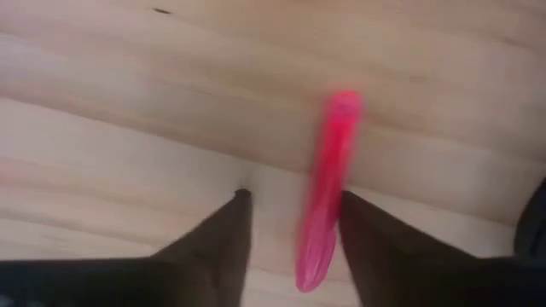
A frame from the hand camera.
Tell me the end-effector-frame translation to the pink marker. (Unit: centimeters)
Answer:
Right by 1.1 centimetres; up by 0.8 centimetres; back by 0.4 centimetres.
